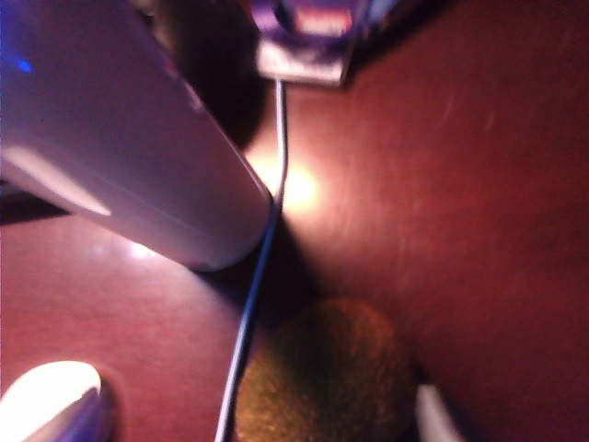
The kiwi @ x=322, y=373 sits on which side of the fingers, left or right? right
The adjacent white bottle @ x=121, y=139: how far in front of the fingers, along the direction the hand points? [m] 0.054 meters
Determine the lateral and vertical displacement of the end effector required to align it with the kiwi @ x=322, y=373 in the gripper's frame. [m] 0.016 meters right, 0.036 meters down
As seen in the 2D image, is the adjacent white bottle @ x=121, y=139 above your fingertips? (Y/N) Y
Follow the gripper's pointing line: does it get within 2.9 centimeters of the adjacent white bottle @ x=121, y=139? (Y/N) N
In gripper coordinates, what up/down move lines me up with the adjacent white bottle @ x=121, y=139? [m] 0.041 meters up
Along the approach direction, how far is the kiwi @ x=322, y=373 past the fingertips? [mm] 36 millimeters
